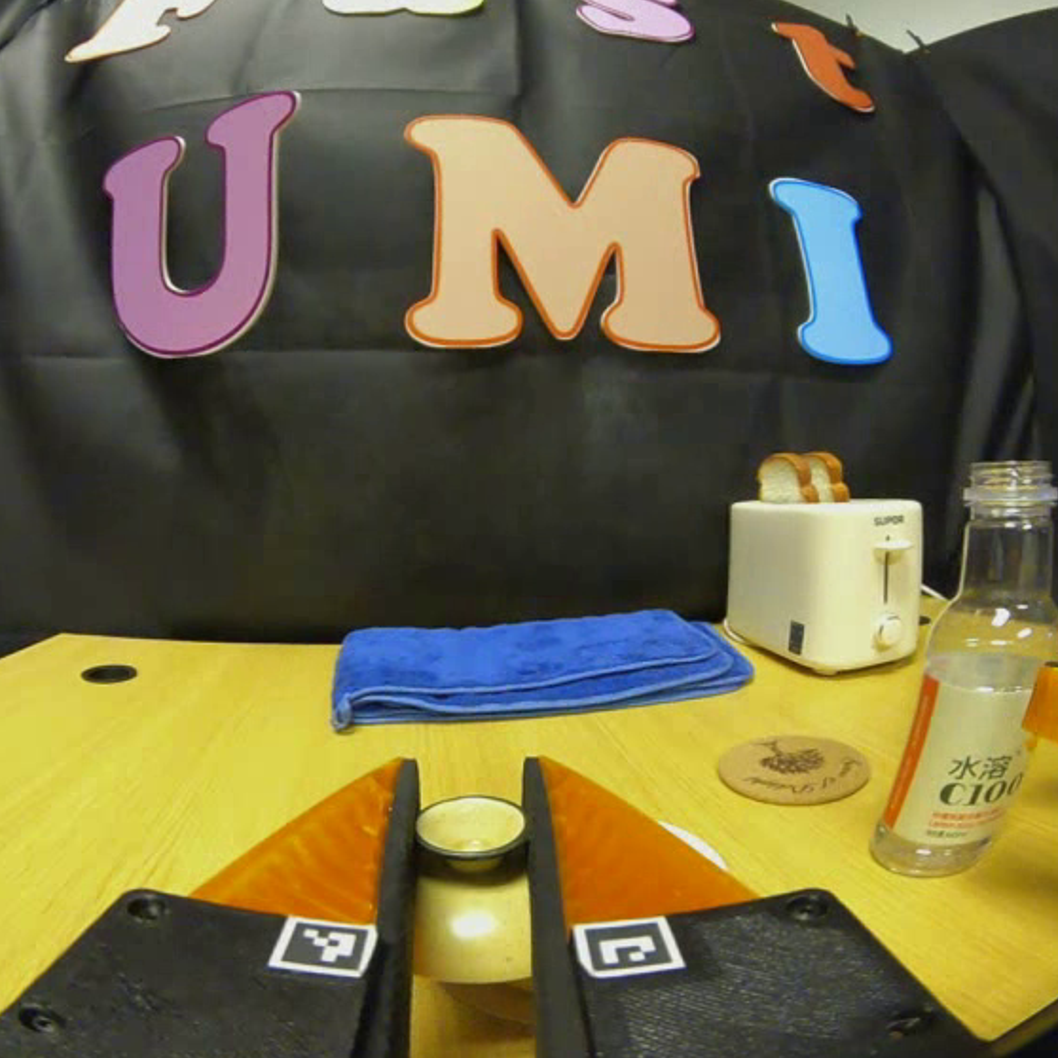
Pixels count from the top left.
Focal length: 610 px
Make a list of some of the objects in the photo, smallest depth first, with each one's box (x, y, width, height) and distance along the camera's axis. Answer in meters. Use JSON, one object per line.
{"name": "round wooden coaster", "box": [719, 736, 151, 68], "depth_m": 0.272}
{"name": "white toaster", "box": [726, 499, 197, 174], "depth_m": 0.421}
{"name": "blue towel", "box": [332, 611, 421, 119], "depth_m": 0.468}
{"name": "colorful letter sign", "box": [104, 91, 196, 265], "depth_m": 0.563}
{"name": "colorful letter sign", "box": [406, 116, 313, 235], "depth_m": 0.565}
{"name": "colorful letter sign", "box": [768, 178, 125, 186], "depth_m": 0.604}

